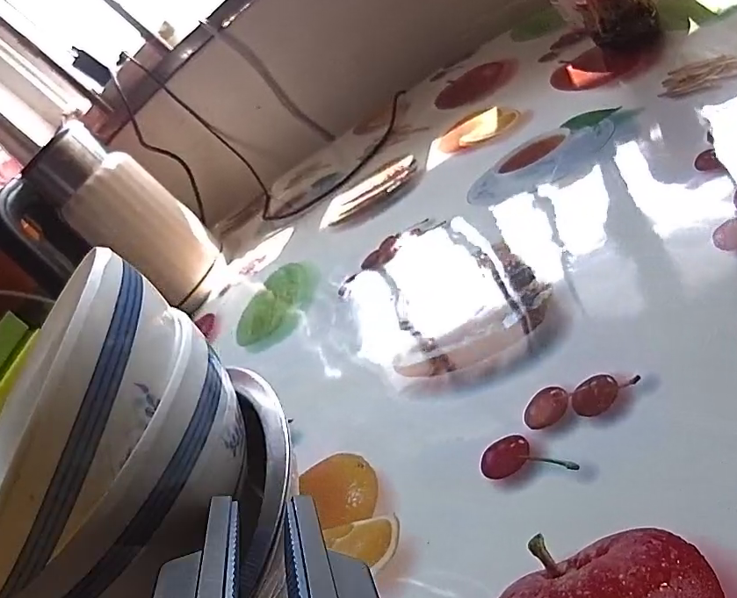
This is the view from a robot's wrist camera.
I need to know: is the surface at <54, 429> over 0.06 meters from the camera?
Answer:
yep
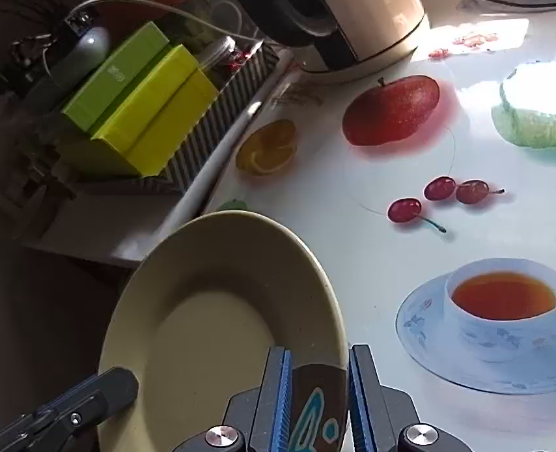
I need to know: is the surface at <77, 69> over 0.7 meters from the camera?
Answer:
nope
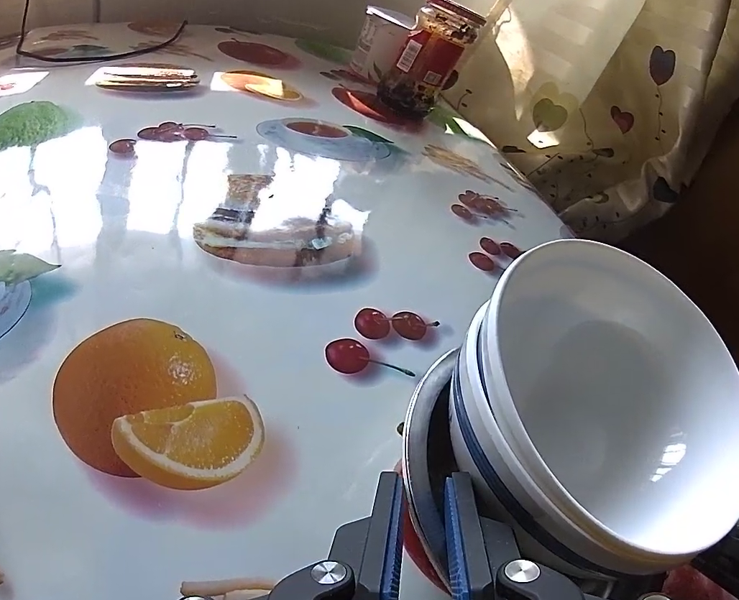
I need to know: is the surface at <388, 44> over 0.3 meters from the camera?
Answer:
yep
